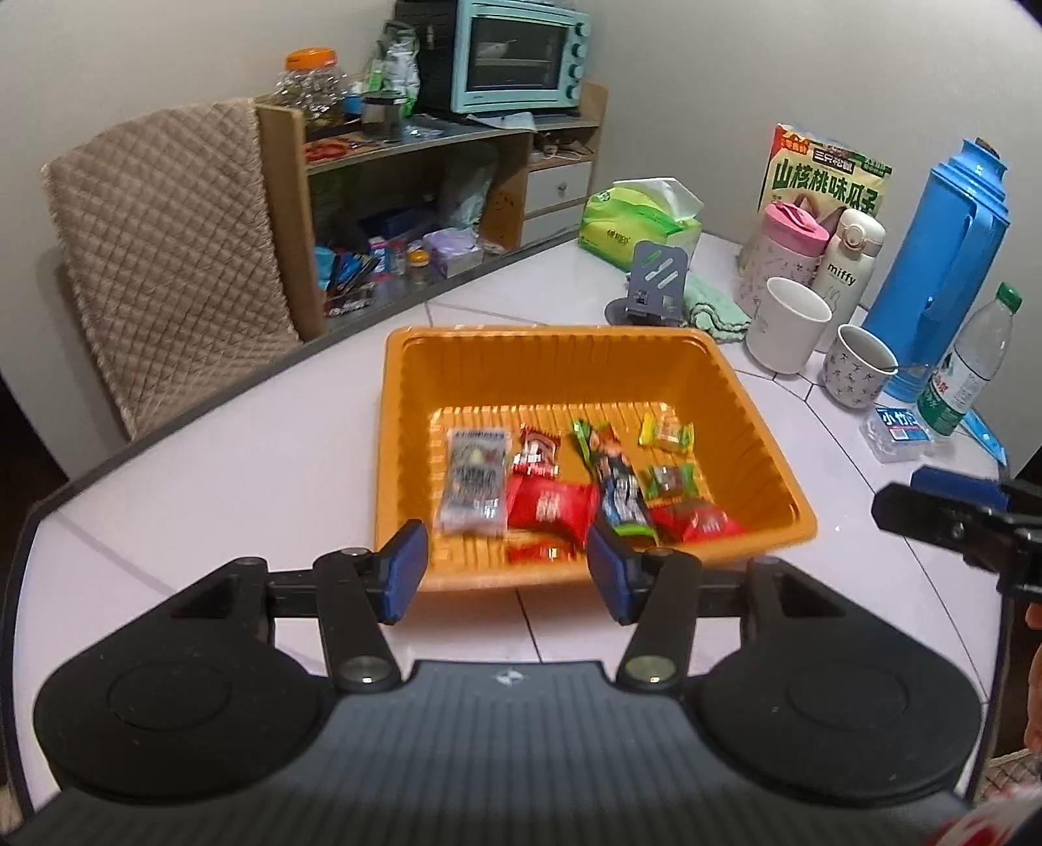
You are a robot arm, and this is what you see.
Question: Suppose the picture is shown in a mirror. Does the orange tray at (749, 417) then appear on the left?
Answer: Yes

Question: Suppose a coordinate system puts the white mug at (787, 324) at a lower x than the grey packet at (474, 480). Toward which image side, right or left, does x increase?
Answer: Left

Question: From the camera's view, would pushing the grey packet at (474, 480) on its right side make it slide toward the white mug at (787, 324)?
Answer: No

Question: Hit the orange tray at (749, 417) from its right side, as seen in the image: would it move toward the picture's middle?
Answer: Yes

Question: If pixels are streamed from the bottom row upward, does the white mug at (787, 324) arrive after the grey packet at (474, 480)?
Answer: Yes

